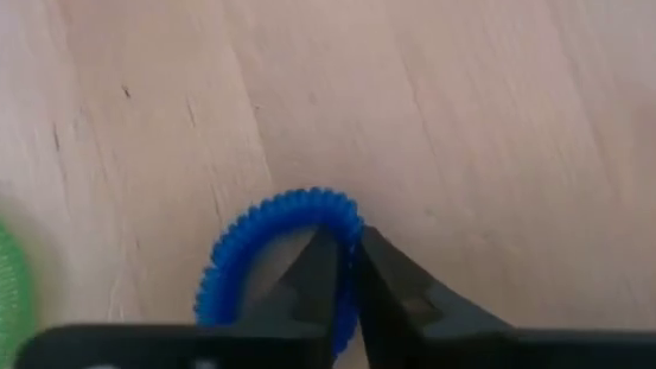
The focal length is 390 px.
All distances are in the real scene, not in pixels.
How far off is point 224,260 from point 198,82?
0.049m

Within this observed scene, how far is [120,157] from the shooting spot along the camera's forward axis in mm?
102

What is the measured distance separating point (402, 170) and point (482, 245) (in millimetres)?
30

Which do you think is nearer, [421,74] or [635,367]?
[635,367]

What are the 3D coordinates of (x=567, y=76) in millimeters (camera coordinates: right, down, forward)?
(67, -30, 111)

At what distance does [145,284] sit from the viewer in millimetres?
101

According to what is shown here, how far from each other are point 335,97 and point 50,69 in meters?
0.079

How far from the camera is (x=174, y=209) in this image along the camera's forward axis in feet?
0.336

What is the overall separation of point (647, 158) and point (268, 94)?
10.8cm

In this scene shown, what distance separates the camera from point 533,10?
0.111m

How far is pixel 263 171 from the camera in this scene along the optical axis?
10.4cm

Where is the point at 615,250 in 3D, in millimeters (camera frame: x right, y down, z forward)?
(80, 19, 110)

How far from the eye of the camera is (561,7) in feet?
0.365

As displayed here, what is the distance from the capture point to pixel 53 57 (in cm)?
10.2

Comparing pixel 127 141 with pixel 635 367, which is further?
pixel 127 141

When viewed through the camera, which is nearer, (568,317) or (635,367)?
(635,367)

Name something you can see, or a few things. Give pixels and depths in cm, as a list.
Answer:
- blue spring keychain (285,208): 9.9 cm

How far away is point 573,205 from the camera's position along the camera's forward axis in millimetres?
110
